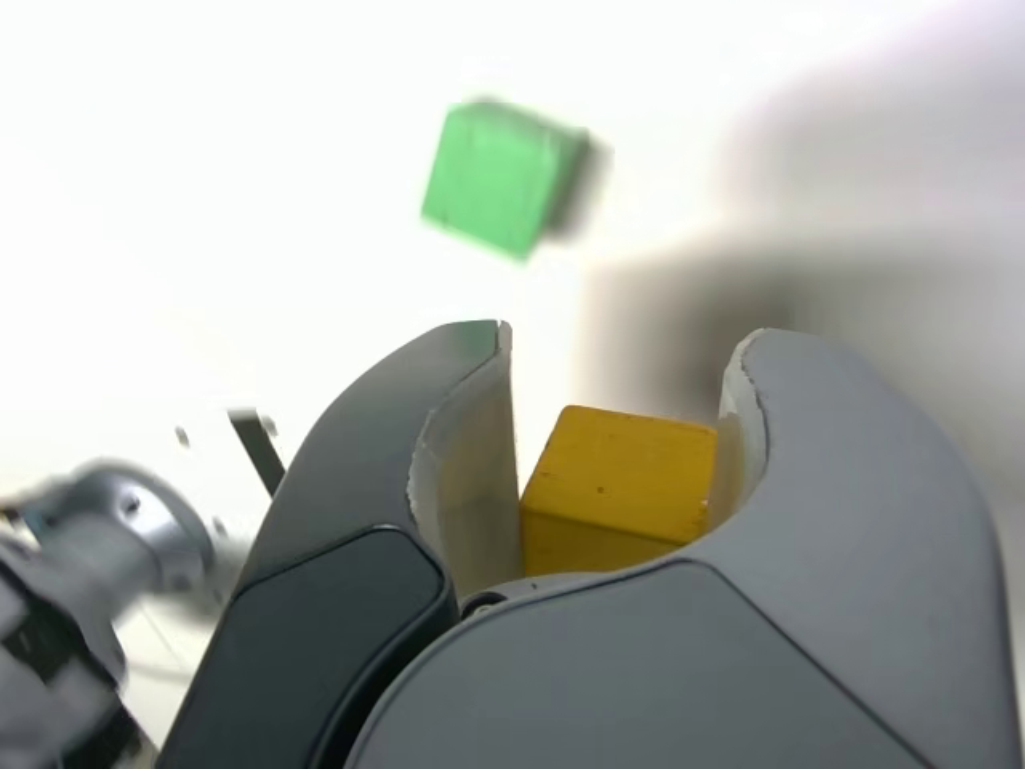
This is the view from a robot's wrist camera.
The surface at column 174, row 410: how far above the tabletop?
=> ~0 millimeters.
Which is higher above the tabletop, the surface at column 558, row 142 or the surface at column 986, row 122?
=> The surface at column 558, row 142.
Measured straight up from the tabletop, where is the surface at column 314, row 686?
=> ~202 millimeters.
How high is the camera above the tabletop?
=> ~234 millimeters.
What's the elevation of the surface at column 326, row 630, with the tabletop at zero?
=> ~197 millimeters.
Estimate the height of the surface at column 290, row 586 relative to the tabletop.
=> ~193 millimeters.
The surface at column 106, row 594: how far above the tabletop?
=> ~58 millimeters.
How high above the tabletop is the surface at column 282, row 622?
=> ~197 millimeters.
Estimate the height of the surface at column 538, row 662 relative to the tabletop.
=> ~198 millimeters.
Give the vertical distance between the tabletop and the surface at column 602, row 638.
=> ~195 millimeters.
